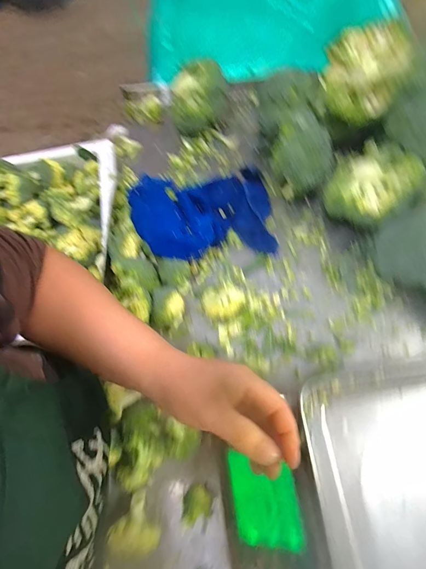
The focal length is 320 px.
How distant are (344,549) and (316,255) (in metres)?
0.384

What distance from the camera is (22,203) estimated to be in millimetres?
659

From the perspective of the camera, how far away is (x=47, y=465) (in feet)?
0.670

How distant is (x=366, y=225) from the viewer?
490 mm

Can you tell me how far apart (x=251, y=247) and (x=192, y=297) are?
13.1 centimetres

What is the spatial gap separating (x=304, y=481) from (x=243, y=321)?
0.707 feet

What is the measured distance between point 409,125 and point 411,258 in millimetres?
203

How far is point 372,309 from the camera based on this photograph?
48.7 centimetres

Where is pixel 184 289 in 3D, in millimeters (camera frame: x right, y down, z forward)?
(-44, 7, 500)

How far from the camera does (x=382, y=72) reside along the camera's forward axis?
1.510 feet

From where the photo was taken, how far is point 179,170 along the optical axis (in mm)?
612

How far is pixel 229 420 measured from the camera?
0.232m

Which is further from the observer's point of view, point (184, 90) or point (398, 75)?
point (184, 90)

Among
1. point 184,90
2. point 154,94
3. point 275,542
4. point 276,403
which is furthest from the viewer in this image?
point 154,94

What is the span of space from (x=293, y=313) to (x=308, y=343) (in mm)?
51

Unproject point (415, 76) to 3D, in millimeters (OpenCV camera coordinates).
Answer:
(286, -293, 448)

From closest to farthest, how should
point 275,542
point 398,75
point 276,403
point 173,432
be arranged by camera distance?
point 276,403 < point 275,542 < point 173,432 < point 398,75

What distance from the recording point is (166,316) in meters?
0.452

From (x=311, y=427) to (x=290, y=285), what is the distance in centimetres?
24.9

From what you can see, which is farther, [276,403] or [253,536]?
[253,536]

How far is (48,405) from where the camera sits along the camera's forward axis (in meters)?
0.221

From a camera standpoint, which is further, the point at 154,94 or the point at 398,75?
the point at 154,94

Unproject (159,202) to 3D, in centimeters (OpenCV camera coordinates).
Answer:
(-8.8, -13.6, 52.5)
